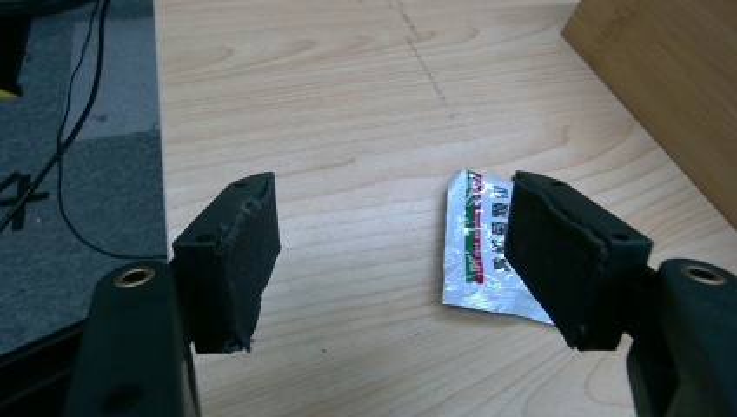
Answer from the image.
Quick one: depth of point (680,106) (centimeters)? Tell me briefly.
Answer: Depth: 21.1 centimetres.
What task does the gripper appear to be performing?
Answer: The open gripper appears to be positioned to pick up a small packet from the table.
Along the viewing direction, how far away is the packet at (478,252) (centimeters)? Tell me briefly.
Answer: The depth is 16.3 centimetres.
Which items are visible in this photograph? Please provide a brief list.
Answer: Gripper fingers, silver-white packet, wooden surfaces, cables, carpet
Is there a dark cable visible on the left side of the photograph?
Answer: Yes, there is.
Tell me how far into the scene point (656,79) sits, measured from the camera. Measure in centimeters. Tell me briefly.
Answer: The depth is 21.9 centimetres.
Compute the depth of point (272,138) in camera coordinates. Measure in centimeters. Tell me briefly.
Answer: It's roughly 19.1 centimetres from the lens.
